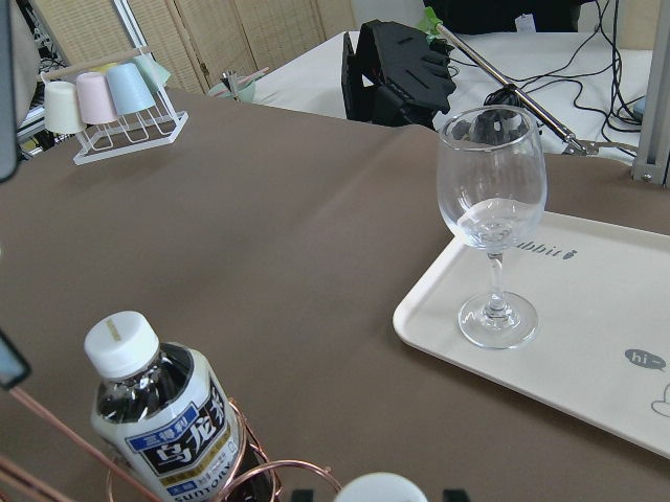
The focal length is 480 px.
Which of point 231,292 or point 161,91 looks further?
point 161,91

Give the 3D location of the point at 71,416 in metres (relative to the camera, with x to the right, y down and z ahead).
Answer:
(-0.267, 0.169, 0.488)

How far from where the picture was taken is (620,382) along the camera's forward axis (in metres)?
0.373

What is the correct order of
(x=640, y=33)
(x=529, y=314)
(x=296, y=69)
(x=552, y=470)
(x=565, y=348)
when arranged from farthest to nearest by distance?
(x=296, y=69) → (x=640, y=33) → (x=529, y=314) → (x=565, y=348) → (x=552, y=470)

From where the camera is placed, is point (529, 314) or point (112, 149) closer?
point (529, 314)

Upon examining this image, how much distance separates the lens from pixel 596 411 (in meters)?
0.360

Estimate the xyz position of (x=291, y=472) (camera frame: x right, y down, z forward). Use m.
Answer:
(-0.035, 0.177, 0.383)

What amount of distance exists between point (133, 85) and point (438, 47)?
66.5 centimetres

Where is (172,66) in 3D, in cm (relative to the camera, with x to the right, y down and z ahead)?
(-60.0, -67.0, 176.9)

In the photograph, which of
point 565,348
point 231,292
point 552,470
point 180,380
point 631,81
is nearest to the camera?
point 180,380

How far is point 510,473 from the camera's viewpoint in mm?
343

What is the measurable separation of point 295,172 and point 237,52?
1.519 metres

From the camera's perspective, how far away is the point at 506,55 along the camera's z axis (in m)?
1.196

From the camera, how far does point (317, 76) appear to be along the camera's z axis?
139.2cm

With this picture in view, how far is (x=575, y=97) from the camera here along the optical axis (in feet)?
3.123

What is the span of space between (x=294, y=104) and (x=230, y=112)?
0.272m

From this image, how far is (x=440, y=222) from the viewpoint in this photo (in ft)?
1.901

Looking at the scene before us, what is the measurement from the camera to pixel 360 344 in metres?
0.466

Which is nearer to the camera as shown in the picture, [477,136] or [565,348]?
[477,136]

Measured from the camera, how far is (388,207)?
0.628 m

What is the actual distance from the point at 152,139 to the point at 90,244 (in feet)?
1.148

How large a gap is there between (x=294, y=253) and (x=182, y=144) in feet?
1.632

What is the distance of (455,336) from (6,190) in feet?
3.296
